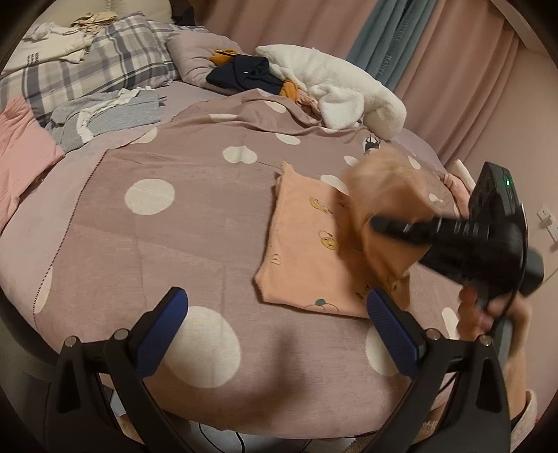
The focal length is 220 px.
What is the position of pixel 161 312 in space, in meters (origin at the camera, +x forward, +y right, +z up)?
(0.080, -0.053, -0.037)

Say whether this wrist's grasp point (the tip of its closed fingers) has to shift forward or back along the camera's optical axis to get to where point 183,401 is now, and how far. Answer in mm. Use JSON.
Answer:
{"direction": "back", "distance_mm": 22}

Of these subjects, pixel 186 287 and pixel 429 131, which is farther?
pixel 429 131

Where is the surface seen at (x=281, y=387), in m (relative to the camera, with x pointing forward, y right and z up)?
(0.141, 0.002, -0.131)

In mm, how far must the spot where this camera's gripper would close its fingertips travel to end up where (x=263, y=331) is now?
69

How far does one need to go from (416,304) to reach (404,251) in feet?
0.450

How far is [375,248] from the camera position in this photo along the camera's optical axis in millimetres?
207

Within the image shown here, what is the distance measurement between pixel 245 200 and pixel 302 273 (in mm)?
124

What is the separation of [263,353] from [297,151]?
406 millimetres

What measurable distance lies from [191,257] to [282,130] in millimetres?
420

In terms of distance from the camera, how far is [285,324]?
0.597 feet

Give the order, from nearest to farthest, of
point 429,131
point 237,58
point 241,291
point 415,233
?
point 415,233 < point 241,291 < point 237,58 < point 429,131

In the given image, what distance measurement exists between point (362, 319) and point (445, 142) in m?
1.783

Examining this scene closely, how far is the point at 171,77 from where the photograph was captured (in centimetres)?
56.1

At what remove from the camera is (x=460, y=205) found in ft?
2.198

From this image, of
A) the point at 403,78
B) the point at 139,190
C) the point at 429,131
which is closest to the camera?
the point at 139,190

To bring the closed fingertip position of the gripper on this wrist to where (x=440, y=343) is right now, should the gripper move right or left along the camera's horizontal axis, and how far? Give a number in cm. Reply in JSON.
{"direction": "right", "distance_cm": 6.1}

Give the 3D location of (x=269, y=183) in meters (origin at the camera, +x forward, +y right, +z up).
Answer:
(0.324, -0.016, 0.069)

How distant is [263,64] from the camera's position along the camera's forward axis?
57.0cm

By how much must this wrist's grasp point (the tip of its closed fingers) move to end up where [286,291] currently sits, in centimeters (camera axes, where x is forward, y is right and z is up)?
(6.7, 0.6, -2.5)

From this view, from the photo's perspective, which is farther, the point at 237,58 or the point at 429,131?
the point at 429,131

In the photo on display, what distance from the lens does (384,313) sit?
87mm

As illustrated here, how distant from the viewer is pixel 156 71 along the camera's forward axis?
442mm

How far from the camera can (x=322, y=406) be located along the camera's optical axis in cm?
13.7

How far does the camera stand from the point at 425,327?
226mm

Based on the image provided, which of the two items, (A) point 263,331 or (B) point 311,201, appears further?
(B) point 311,201

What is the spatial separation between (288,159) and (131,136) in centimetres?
30.8
